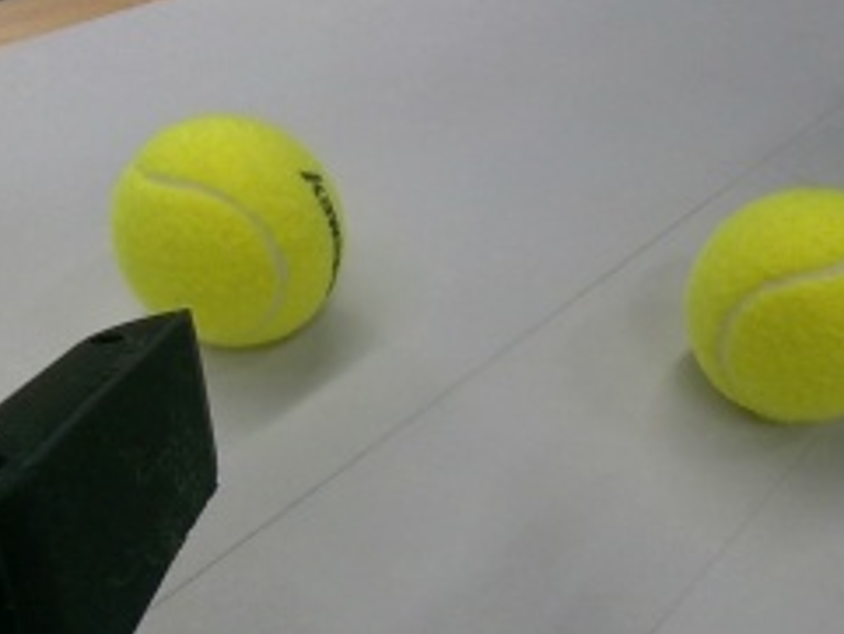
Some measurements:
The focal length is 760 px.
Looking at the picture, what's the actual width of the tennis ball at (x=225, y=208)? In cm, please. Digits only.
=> 6.1
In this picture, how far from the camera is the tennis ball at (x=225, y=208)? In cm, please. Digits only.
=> 19.9
